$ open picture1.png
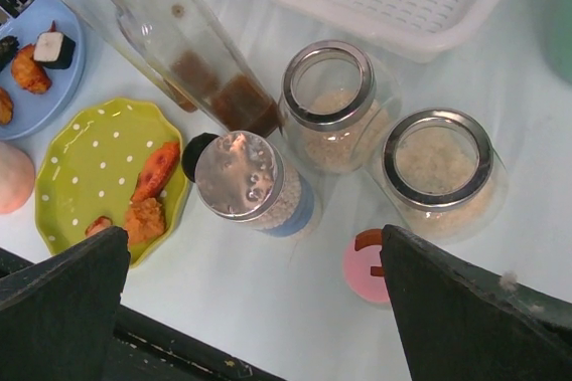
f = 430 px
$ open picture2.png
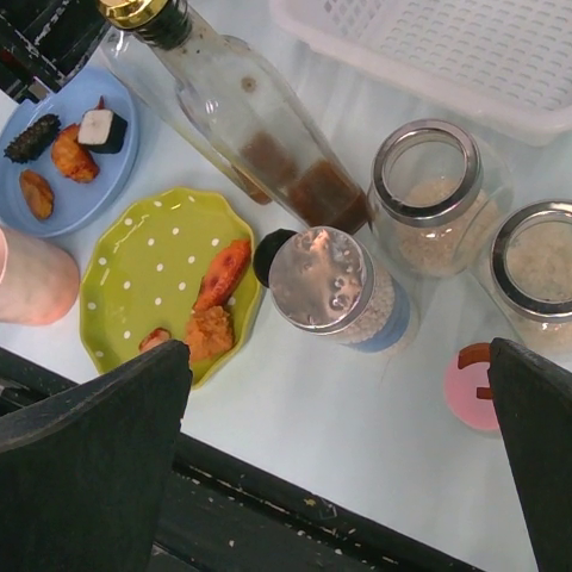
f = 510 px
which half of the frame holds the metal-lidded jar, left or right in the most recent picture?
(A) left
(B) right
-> (B) right
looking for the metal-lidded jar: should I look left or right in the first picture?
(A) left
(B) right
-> (B) right
